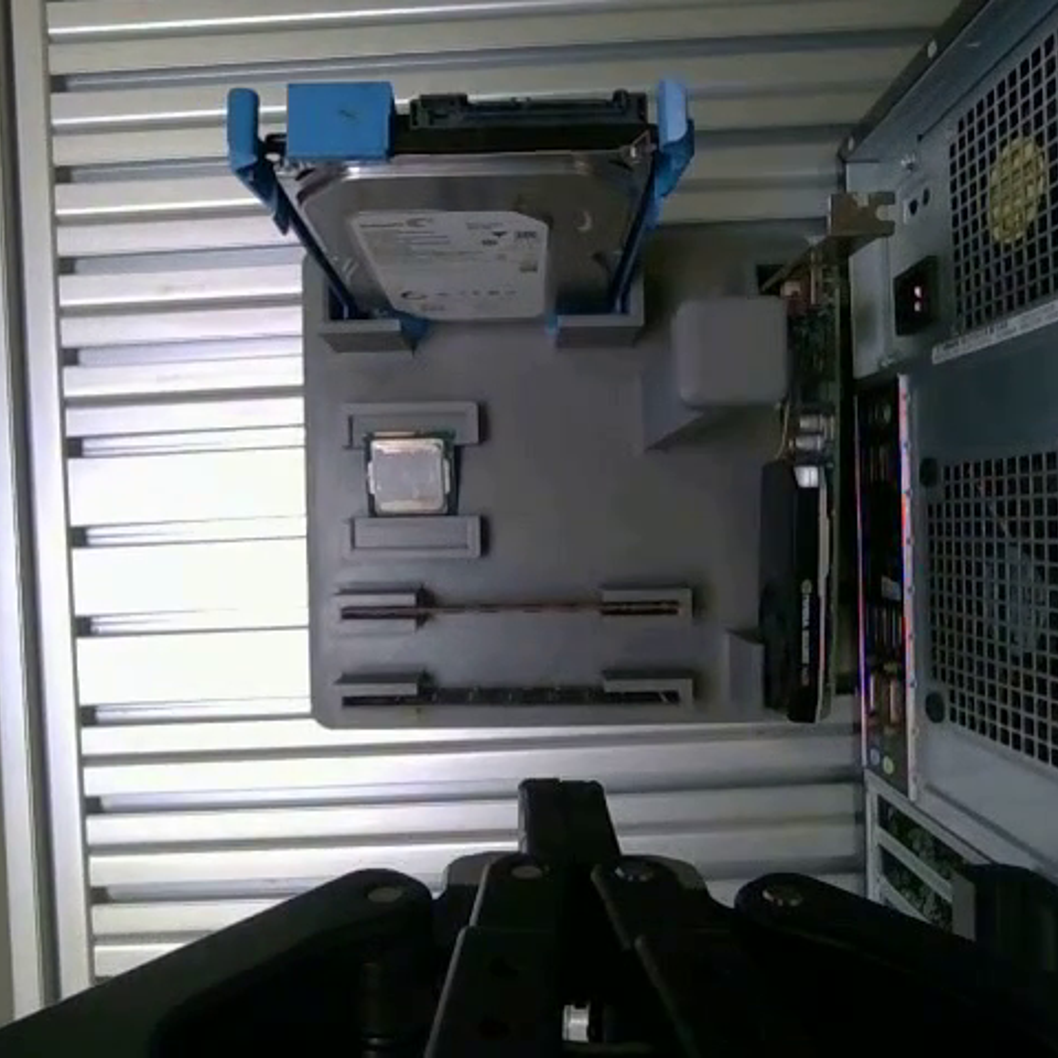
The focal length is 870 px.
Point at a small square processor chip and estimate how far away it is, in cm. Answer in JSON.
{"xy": [411, 472], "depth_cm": 35.7}
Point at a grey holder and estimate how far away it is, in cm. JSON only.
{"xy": [523, 395], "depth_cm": 36.3}
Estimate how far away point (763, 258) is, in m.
0.36
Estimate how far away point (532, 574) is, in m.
0.36
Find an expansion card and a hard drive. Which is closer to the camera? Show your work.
Expansion card: at (801, 598), depth ≈ 29.4 cm
Hard drive: at (468, 232), depth ≈ 26.2 cm
Depths: 26.2 < 29.4
Closer: hard drive
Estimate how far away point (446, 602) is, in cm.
36.4
